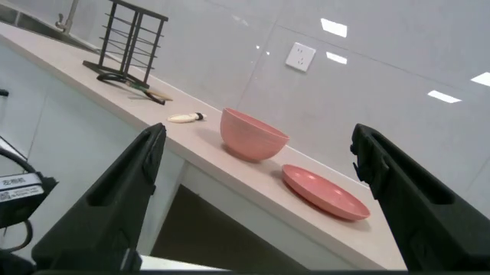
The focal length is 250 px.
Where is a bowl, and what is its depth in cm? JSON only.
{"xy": [254, 140], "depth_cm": 44.3}
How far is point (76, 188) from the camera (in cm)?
51.7
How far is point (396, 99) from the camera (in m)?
0.786
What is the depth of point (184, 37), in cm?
107.6
